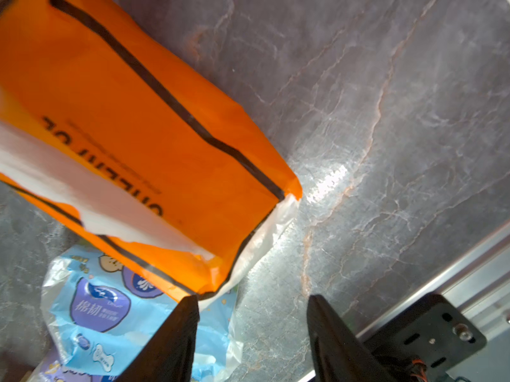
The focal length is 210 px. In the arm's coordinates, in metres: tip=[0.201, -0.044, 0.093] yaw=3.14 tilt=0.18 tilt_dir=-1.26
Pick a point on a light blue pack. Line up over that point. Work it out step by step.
Light blue pack: at (105, 311)
Where the gripper would land: (257, 219)
Offset right in the image ~ -0.119 m
Offset up in the image ~ -0.061 m
Image right, in the arm's axes = (cos(yaw), sin(yaw)) = (cos(3.14), sin(3.14)) = (-1.000, 0.002)
Image up, in the arm's axes = (-sin(yaw), cos(yaw)) = (-0.002, -1.000)
Move = offset right * image right + offset up * image up = -0.119 * (-1.000, 0.002) + (-0.061) * (-0.002, -1.000) = (0.119, 0.061) m
Goal = tip + move = (0.201, -0.044) + (0.119, 0.061) = (0.320, 0.017) m
Distance to move = sqrt(0.119**2 + 0.061**2) = 0.134 m
Already lined up (within 0.02 m)? 0.134 >= 0.02, so no
